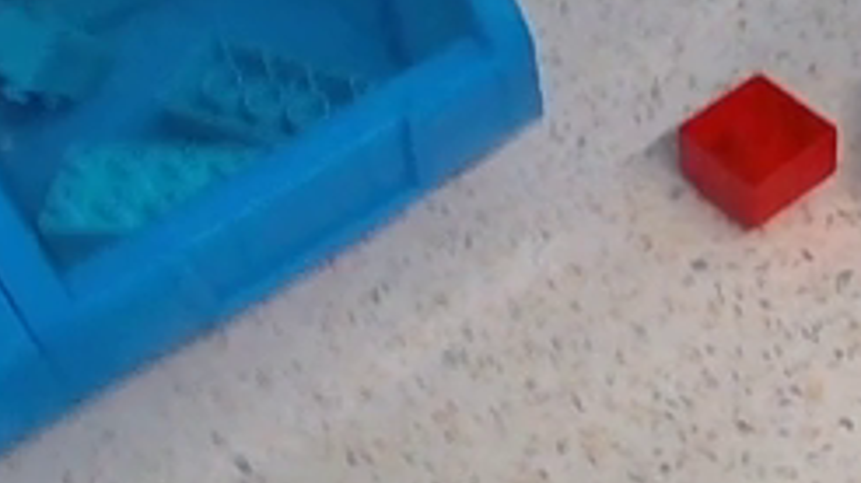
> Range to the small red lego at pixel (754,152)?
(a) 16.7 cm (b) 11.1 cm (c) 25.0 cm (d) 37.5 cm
(d) 37.5 cm
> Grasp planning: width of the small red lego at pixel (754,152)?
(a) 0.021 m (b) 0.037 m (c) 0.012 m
(b) 0.037 m
